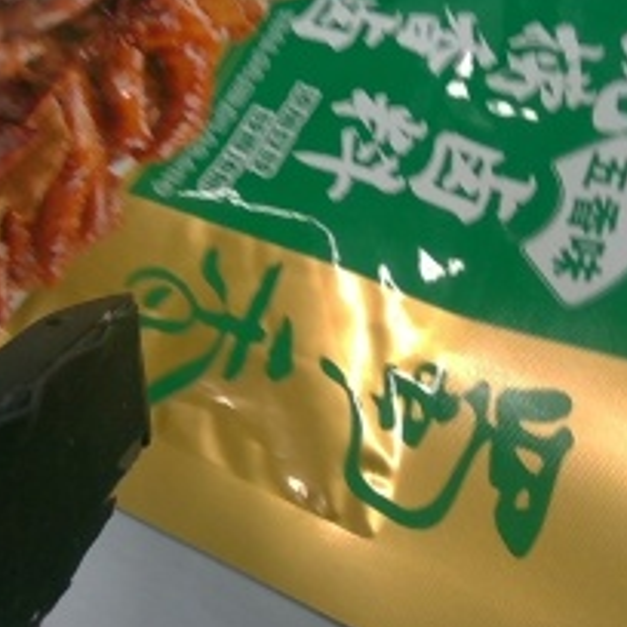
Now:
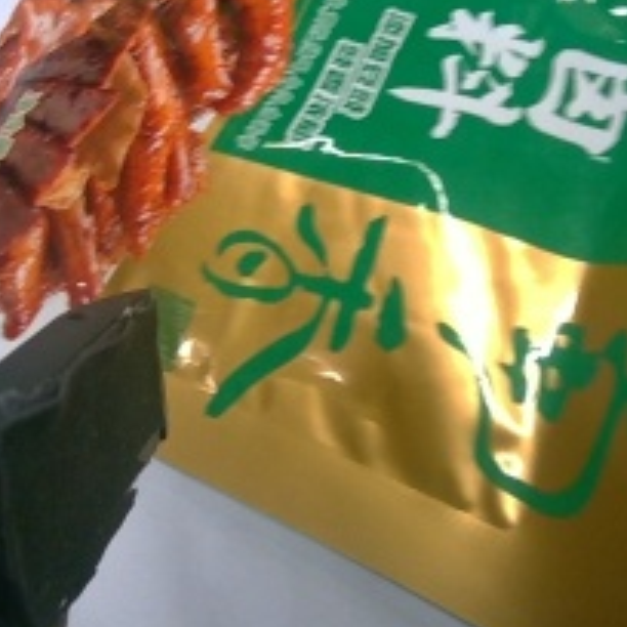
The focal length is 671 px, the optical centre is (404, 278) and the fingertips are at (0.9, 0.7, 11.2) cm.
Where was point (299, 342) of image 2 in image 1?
[196, 370]
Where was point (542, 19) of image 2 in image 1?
[427, 104]
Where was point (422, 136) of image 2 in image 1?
[320, 196]
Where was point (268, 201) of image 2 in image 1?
[178, 242]
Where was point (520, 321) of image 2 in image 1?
[391, 359]
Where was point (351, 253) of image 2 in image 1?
[249, 294]
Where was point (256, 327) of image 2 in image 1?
[158, 355]
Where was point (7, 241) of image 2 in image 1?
out of view
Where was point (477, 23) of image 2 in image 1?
[373, 102]
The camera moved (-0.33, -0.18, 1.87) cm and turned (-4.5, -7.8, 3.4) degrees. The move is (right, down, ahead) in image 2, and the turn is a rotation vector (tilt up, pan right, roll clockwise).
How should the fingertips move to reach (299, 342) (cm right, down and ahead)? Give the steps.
Same point in image 1: (196, 370)
Lens distortion: small
Without the rotation = (196, 370) rotated by (4.5, 7.8, -3.4) degrees = (298, 324)
Shift in y = 324 − 342 = -18 px
Pixels from centre = 324 − 278 = 46 px
Depth = (focal length × move down − pixels from centre × move ahead) / shift = (671 × (-0.18) − 46 × 1.87) / (-18) = (-120.78 − 86.02) / (-18) = -206.8 / (-18) = 11.5 cm
Right of the camera = (x − centre x) × depth / focal length = (299 − 404) × 11.5 / 671 = -1.8 cm
Down from the camera = (y − centre y) × depth / focal length = (342 − 278) × 11.5 / 671 = 1.1 cm
Offset = (right, down, depth) − fingertips = (-1.8, 1.1, 11.5) − (0.9, 0.7, 11.2) = (-2.7, 0.4, 0.3) cm
Between the fingers? maybe
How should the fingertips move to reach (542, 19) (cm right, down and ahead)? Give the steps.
Same point in image 1: (427, 104)
Lens distortion: small
Without the rotation = (427, 104) rotated by (4.5, 7.8, -3.4) degrees = (509, 40)
Shift in x = 509 − 542 = -33 px
Pixels from centre = 509 − 404 = 105 px
Depth = (focal length × move right − pixels from centre × move ahead) / shift = (671 × (-0.33) − 105 × 1.87) / (-33) = (-221.43 − 196.35) / (-33) = -417.78 / (-33) = 12.7 cm
Right of the camera = (x − centre x) × depth / focal length = (542 − 404) × 12.7 / 671 = 2.6 cm
Down from the camera = (y − centre y) × depth / focal length = (19 − 278) × 12.7 / 671 = -4.9 cm
Offset = (right, down, depth) − fingertips = (2.6, -4.9, 12.7) − (0.9, 0.7, 11.2) = (1.7, -5.6, 1.5) cm
Between the fingers? no
